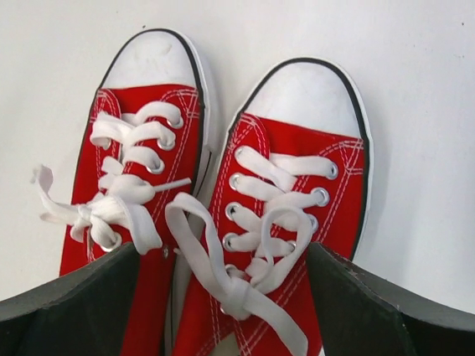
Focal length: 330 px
Identify whether the red shoe at x=296, y=167 is left or right of the gripper in the image. Use a full sentence.
To bring the tool in line with the red shoe at x=296, y=167, nudge it right.
What is the depth gap between the gripper fingertips and the red shoe at x=296, y=167, along the approach direction only? Use a full sentence.
Along where the gripper points, the separation between its tips and the red shoe at x=296, y=167 is 4.2 cm.
